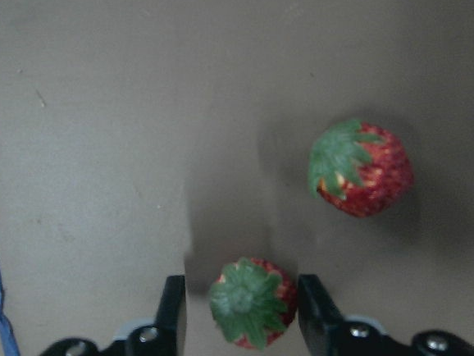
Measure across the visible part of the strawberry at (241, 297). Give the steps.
Real size ≈ 2.8 cm
Opposite edges: (216, 281), (287, 326)
Size in the image = √((287 − 216)² + (326 − 281)²) = 84 px
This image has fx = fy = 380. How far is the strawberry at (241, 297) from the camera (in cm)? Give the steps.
Distance from the camera = focal length × real size / size in the image = 380 × 2.8 / 84 = 12.7 cm
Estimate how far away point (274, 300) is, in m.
0.129
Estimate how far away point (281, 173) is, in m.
0.146
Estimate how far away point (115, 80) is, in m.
0.141
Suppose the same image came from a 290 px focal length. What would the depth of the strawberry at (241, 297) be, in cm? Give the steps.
Distance from the camera = focal length × real size / size in the image = 290 × 2.8 / 84 = 9.7 cm
